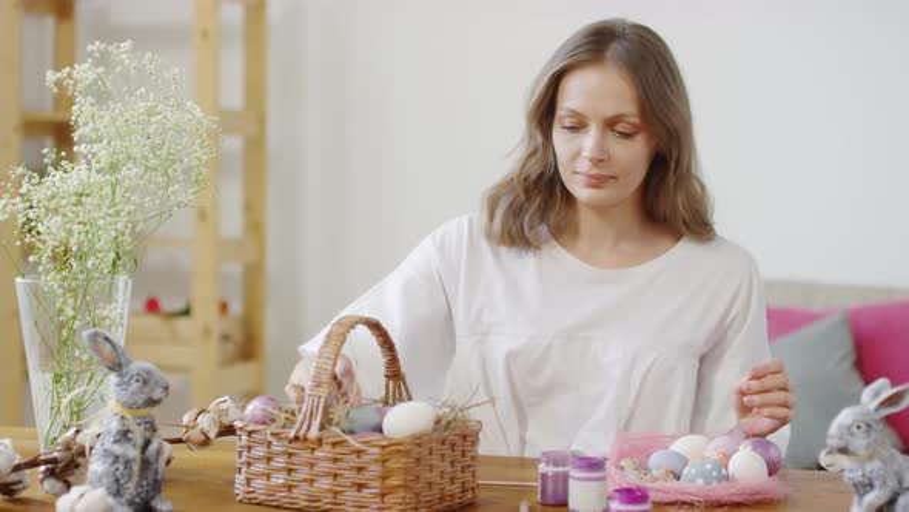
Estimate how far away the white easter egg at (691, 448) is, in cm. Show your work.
Edges: (668, 447), (707, 447)
True span ≈ 4.4 cm
Span in the image = 707 − 668 = 39 px
Focal length ≈ 2010 px
Distance = focal length × true span ÷ span in the image = 2010 × 4.4 ÷ 39 = 226.8 cm
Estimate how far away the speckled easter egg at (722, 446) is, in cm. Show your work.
Edges: (739, 433), (720, 462)
True span ≈ 4.0 cm
Span in the image = √((739 − 720)² + (462 − 433)²) = 35 px
Distance = focal length × true span ÷ span in the image = 2010 × 4.0 ÷ 35 = 229.7 cm
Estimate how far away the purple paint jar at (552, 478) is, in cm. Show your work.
Edges: (555, 450), (551, 505)
True span ≈ 6.1 cm
Span in the image = √((555 − 551)² + (505 − 450)²) = 55 px
Distance = focal length × true span ÷ span in the image = 2010 × 6.1 ÷ 55 = 222.9 cm
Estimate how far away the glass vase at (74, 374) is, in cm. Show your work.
Edges: (44, 279), (44, 451)
True span ≈ 20.4 cm
Span in the image = 451 − 279 = 172 px
Distance = focal length × true span ÷ span in the image = 2010 × 20.4 ÷ 172 = 238.4 cm
